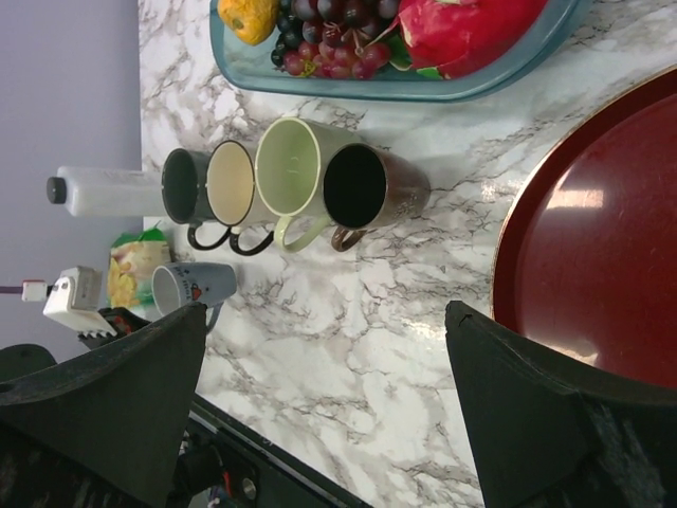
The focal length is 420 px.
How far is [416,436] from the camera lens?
0.407 metres

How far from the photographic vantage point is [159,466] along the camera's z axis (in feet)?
0.358

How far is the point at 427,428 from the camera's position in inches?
15.66

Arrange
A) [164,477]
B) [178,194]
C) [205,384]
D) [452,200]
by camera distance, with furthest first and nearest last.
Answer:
[205,384] > [178,194] > [452,200] > [164,477]

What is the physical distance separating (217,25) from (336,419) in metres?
0.450

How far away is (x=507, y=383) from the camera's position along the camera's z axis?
3.63 inches

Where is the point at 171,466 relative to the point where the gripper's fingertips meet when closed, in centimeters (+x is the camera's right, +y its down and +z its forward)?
(-4.2, 4.0, -3.1)

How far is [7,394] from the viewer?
0.232 feet

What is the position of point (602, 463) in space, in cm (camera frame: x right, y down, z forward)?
(3.8, 3.0, 6.0)

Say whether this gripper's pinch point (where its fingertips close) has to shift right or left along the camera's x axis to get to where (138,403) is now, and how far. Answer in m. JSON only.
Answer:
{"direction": "left", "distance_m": 0.043}

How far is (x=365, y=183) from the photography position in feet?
1.097

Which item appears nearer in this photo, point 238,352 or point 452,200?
point 452,200

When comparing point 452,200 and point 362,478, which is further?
point 362,478

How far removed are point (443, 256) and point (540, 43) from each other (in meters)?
0.186

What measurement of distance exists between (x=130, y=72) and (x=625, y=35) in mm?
774

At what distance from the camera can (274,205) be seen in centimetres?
39.1

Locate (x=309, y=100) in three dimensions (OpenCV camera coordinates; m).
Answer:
(-0.036, -0.175, 0.465)

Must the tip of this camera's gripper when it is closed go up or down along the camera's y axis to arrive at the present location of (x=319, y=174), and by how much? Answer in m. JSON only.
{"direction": "up", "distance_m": 0.087}

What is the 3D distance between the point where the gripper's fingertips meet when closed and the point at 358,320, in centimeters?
30.1

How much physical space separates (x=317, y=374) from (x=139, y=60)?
665 millimetres

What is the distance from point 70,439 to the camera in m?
0.074

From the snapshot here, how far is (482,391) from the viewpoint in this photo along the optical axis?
10.8 centimetres

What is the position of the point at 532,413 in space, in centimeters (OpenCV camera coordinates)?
(3.7, 3.1, 8.0)

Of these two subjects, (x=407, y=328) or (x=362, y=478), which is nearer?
(x=407, y=328)

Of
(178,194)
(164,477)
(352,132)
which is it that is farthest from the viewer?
(178,194)

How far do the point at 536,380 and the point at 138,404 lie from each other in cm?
8.9

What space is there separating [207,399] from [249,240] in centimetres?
28.8
